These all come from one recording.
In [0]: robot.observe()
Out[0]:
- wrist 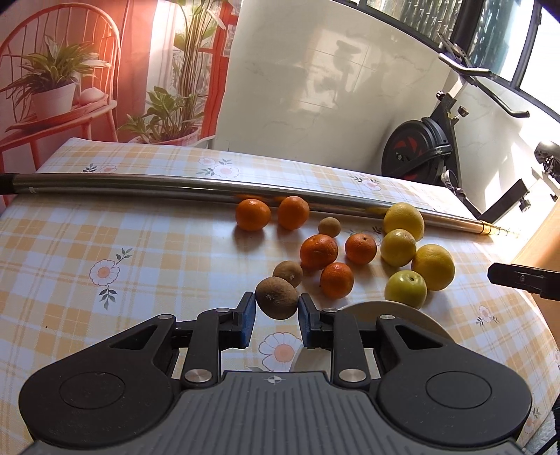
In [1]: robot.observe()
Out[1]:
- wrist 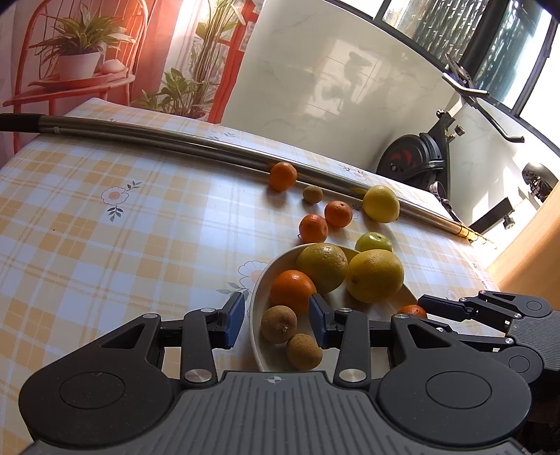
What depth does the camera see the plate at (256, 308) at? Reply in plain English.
Maybe 19 centimeters.
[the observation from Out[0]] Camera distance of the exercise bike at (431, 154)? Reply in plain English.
103 centimeters from the camera.
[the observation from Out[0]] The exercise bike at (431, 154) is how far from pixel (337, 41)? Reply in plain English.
That's roughly 74 centimeters.
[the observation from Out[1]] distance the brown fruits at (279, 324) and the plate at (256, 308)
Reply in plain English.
Around 2 centimeters.
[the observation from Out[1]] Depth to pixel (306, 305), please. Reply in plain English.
I'd say 20 centimeters.
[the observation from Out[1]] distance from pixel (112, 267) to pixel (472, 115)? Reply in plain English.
Roughly 175 centimeters.
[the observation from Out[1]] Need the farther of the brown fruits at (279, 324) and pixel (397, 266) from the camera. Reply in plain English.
Looks like pixel (397, 266).
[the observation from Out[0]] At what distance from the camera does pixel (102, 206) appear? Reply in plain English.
Somewhere near 26 centimeters.
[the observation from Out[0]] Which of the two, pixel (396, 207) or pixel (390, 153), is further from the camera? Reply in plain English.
I'd go with pixel (390, 153).
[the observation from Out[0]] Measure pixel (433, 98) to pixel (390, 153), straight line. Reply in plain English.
53 centimeters or so.
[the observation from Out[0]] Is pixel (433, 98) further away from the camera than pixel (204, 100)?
yes
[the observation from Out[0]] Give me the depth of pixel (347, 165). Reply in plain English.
Depth: 160 centimeters.
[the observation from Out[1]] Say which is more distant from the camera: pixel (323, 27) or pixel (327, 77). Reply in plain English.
Pixel (327, 77), by depth.
